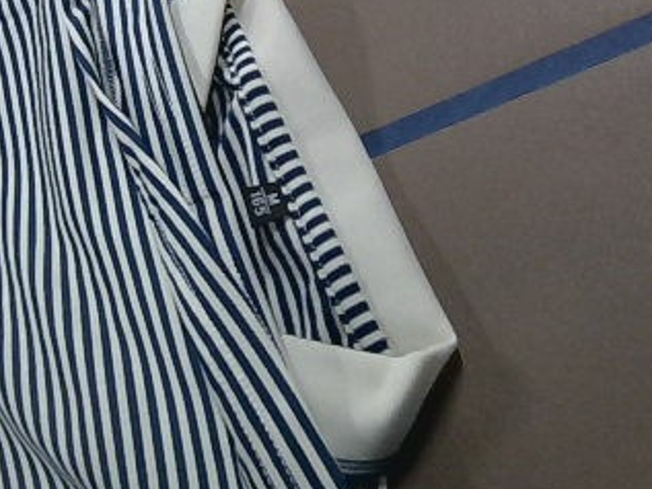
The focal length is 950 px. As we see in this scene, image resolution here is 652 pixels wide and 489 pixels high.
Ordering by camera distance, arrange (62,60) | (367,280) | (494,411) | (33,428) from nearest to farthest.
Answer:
(494,411) < (367,280) < (33,428) < (62,60)

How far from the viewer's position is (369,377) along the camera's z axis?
0.290 meters

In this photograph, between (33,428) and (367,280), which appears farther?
(33,428)

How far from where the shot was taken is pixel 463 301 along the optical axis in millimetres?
297

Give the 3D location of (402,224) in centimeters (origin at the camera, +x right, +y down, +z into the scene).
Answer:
(2.5, -0.6, 31.4)

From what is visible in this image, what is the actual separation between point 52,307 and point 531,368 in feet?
0.558

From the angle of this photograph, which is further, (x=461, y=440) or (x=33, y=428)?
(x=33, y=428)

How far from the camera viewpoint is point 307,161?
1.066 ft

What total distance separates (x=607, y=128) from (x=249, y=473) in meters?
0.152

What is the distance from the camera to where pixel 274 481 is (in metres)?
0.274

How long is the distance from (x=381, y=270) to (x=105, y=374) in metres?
0.102

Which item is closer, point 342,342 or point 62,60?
point 342,342

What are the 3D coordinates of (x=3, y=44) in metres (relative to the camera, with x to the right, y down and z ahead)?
(-0.141, -0.088, 0.409)

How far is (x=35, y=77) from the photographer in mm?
395

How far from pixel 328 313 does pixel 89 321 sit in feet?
0.301

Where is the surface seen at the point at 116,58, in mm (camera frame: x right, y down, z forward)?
(-82, -73, 366)

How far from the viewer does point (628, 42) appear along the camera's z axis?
0.303 meters

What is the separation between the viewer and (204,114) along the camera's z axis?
0.344 metres

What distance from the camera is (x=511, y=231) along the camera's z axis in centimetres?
29.8

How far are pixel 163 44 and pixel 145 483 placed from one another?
6.28 inches

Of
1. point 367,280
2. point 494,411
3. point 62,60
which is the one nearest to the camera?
point 494,411

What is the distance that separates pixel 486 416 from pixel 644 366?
0.153 ft

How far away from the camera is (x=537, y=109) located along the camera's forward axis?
1.008 feet
